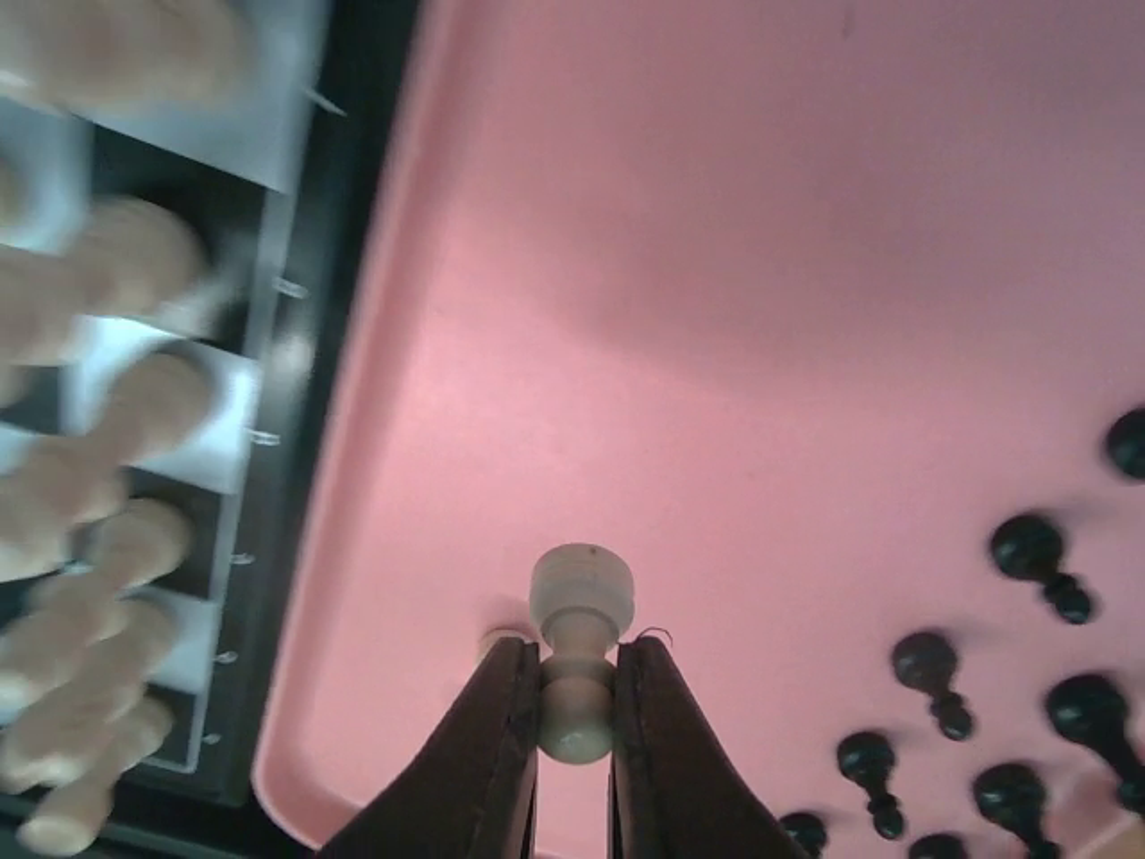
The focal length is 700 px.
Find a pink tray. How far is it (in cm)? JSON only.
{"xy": [754, 294], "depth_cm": 13.2}
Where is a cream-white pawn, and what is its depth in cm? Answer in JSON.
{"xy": [65, 824], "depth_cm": 14.7}
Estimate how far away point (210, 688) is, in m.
0.170
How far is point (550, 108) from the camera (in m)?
0.118
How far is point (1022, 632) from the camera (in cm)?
17.0
